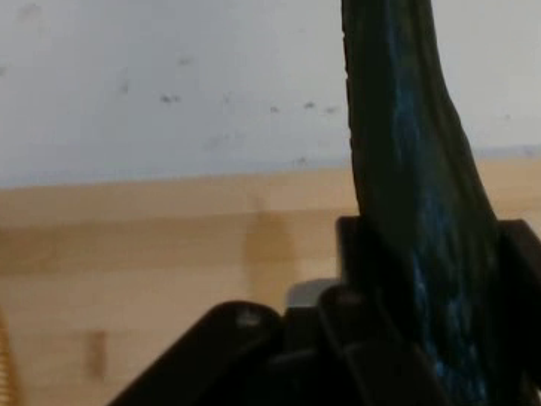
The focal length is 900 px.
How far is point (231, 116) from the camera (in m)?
0.45
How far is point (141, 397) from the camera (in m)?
0.11
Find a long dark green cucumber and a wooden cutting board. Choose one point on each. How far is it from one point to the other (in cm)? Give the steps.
Long dark green cucumber: at (421, 195), depth ≈ 16.8 cm
Wooden cutting board: at (100, 271), depth ≈ 40.6 cm
Gap in the image plane ≈ 11.9 cm
Depth gap = 40.6 − 16.8 = 23.8 cm
Distance = √(gap in the image plane² + depth gap²) = √(11.9² + 23.8²) = 26.6 cm
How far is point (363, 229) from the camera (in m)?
0.17
